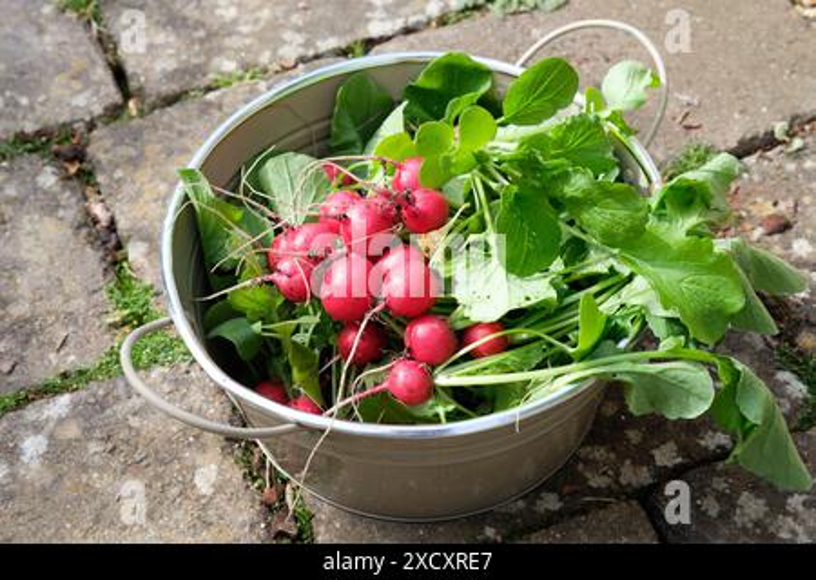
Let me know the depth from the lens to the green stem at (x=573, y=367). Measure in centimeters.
79.5
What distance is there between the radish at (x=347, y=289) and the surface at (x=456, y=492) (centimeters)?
12.6
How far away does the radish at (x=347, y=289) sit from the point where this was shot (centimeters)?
83.6
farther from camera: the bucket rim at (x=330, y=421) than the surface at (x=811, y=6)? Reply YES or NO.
NO
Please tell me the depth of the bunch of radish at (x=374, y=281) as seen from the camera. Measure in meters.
0.844
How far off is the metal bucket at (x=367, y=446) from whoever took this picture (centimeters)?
79.3
